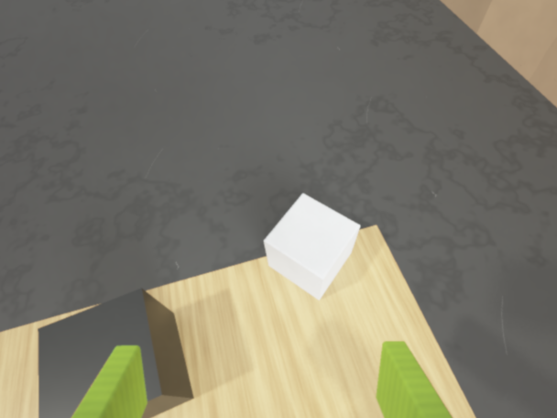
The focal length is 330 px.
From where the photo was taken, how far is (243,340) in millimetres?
183

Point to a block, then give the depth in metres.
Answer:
[92, 343], 0.141 metres

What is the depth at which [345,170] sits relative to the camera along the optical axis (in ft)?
0.795

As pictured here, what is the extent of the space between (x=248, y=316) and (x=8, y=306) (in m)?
0.151

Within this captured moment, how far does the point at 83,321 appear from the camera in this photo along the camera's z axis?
14.6cm

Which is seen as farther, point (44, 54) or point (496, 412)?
point (44, 54)

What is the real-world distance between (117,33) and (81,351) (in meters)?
0.346

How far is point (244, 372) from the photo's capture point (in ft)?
0.574

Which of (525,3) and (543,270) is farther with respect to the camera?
(525,3)

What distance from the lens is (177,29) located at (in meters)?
0.354

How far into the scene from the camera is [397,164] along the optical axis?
9.56 inches

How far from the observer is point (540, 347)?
0.174m

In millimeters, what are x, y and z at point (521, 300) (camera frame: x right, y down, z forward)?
(139, 52, 188)

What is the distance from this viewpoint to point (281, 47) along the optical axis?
327 mm

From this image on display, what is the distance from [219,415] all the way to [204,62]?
0.971 feet

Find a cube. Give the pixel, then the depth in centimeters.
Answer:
(311, 245), 17.1 centimeters

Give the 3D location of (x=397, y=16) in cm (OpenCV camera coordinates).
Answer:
(12.4, -20.0, 34.4)

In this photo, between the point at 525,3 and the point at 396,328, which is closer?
the point at 396,328
